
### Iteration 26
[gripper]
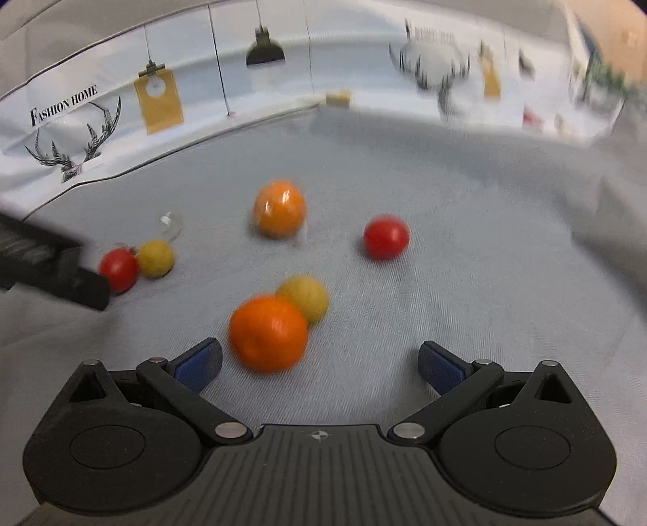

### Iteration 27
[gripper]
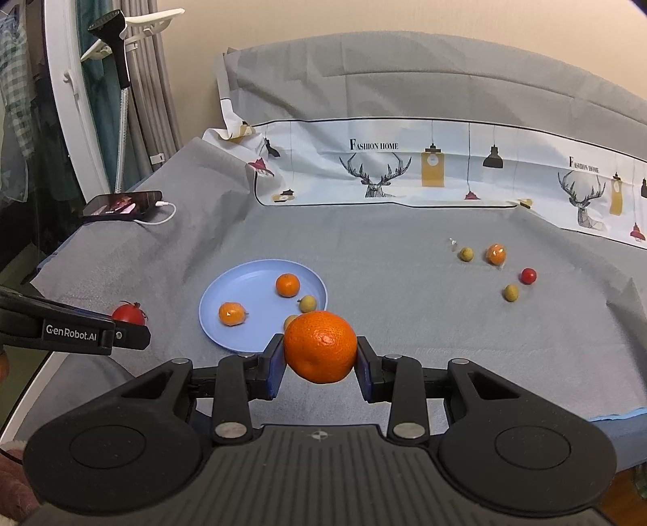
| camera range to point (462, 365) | 3.4 in. |
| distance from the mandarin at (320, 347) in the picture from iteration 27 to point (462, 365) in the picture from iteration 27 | 2.2 in. |
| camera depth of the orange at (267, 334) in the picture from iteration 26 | 4.9 in. |
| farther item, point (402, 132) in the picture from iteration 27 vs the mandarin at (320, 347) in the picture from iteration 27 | Point (402, 132) in the picture from iteration 27. |
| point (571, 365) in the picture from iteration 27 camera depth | 12.6 in. |
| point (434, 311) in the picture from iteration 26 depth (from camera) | 6.3 in. |
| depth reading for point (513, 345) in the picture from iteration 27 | 14.6 in. |
